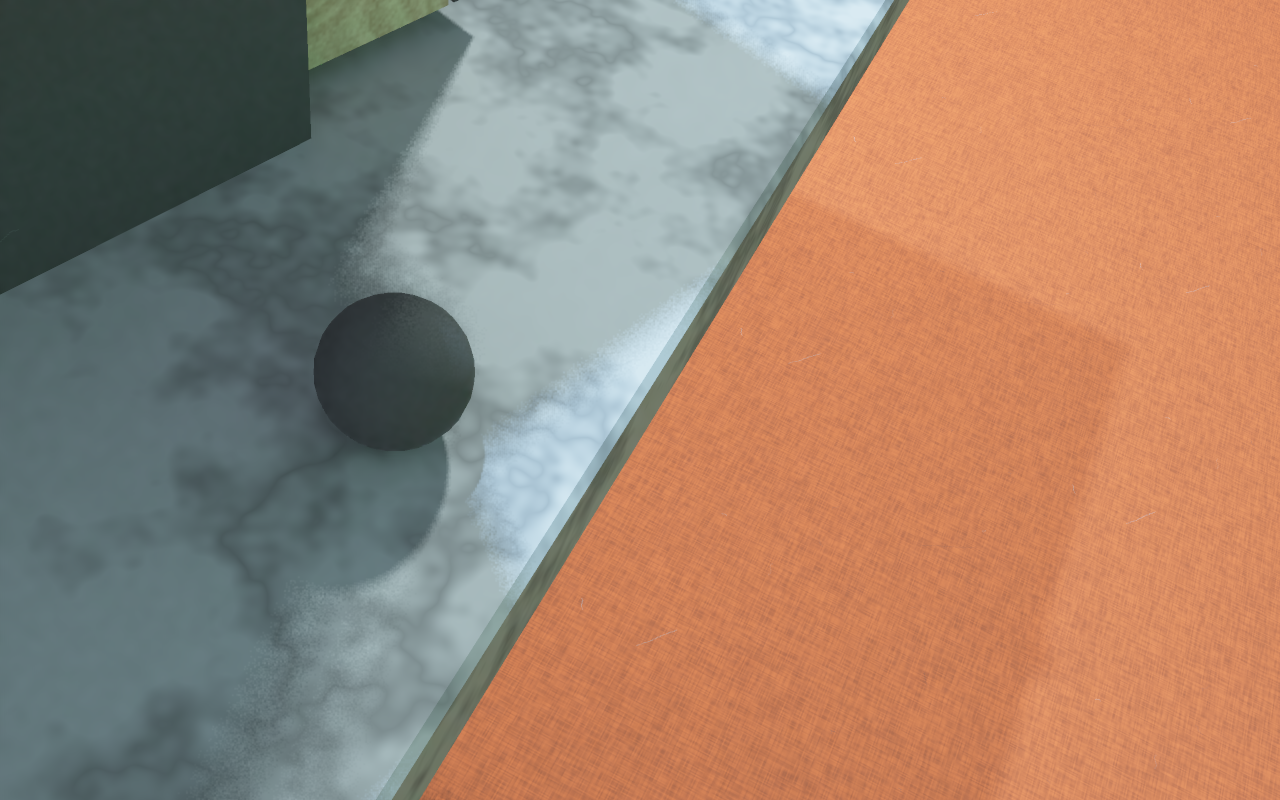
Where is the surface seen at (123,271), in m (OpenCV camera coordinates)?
(-0.112, -0.028, 0.276)

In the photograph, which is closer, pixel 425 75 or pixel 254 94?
pixel 254 94

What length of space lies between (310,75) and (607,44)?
82 millimetres

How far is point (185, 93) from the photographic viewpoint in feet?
0.89

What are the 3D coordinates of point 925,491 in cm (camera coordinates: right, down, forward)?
(24.5, 7.9, 109.6)

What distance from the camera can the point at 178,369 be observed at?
263 mm

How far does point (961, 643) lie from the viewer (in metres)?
1.01

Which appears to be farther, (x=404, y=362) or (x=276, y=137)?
(x=276, y=137)

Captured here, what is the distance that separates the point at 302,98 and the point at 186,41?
0.04m

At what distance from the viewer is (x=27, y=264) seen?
267 mm

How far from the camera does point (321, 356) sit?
24.3cm

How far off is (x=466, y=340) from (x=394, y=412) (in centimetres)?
2.2

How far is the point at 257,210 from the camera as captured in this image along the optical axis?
0.29m

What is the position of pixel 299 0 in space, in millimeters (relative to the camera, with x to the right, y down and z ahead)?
(-74, -87, 278)

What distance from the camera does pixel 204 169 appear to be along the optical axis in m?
0.29

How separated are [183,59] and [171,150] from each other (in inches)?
0.89

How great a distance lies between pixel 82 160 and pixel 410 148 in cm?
8.0

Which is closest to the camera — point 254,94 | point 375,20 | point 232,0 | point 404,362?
point 404,362

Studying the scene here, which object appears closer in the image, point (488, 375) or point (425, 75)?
point (488, 375)

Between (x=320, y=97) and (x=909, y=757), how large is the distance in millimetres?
762

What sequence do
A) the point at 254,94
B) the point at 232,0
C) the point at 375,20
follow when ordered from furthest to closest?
the point at 375,20, the point at 254,94, the point at 232,0

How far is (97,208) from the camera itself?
0.27 m

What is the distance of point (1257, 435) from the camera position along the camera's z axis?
1205 millimetres
